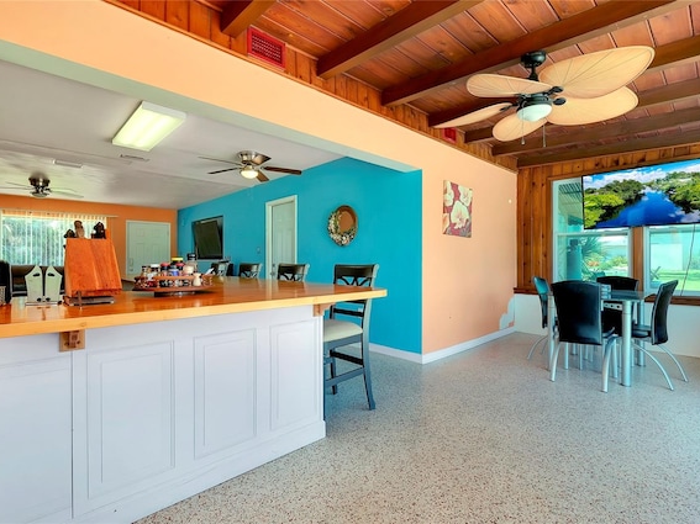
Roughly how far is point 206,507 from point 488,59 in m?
3.23

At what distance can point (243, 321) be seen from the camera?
1800mm

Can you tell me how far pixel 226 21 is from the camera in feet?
6.99

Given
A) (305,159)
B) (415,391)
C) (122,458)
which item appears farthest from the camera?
(305,159)

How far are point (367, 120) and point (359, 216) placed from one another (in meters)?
1.37

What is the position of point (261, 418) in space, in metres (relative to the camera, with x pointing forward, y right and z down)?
(1.89, -0.47, 0.83)

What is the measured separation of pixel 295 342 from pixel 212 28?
1.94 m

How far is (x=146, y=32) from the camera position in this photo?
188 cm

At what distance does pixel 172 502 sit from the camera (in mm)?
1544

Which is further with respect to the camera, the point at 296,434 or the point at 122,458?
the point at 296,434

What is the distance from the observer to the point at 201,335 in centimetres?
165

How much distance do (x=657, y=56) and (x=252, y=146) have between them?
3537 mm

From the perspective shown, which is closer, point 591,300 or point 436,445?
point 436,445

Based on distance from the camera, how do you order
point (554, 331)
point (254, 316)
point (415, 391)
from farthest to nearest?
point (554, 331), point (415, 391), point (254, 316)

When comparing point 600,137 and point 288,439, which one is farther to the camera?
point 600,137

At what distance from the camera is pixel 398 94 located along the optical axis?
10.5 ft

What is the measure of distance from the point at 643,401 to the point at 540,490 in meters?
1.72

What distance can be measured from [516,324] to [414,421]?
360 centimetres

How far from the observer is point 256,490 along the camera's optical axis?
1664mm

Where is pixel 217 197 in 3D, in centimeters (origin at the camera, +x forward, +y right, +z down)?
(702, -261, -126)

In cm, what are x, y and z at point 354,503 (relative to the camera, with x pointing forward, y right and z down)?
(158, 2, 106)

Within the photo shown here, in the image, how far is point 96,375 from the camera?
53.5 inches

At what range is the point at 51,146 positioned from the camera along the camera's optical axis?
382 centimetres
